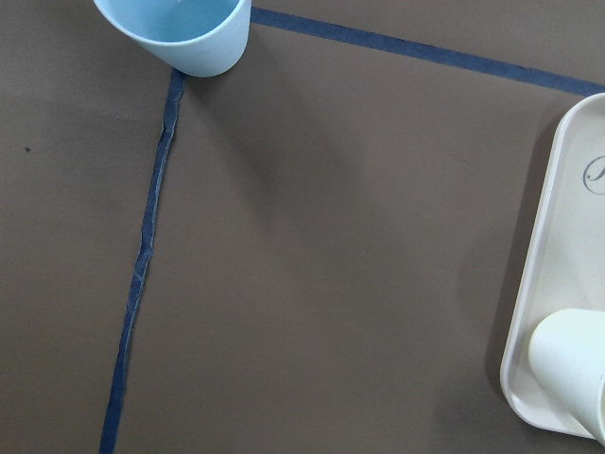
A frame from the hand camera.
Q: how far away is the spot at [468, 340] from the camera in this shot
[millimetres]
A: 293 millimetres
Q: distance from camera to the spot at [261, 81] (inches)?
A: 11.1 inches
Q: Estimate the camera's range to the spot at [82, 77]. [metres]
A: 0.278 metres
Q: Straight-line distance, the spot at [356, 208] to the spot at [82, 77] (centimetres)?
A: 19.4 centimetres
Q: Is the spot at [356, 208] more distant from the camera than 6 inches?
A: yes
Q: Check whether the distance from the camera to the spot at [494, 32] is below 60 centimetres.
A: yes
